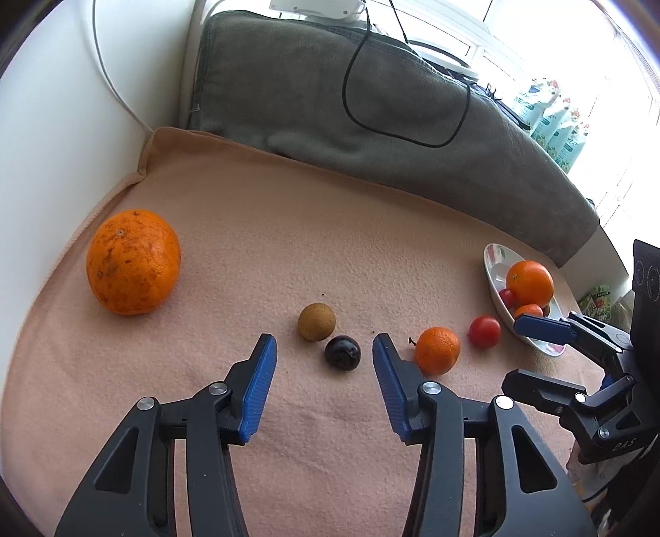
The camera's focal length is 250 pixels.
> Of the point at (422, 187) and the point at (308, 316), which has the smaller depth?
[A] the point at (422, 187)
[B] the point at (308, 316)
B
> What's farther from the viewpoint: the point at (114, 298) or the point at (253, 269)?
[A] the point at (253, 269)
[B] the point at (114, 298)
A
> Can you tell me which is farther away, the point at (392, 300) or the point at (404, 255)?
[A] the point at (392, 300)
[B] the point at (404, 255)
B
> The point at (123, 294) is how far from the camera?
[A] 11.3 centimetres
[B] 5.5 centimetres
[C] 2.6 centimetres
A
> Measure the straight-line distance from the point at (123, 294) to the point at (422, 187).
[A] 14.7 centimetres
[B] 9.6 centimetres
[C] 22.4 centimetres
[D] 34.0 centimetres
D
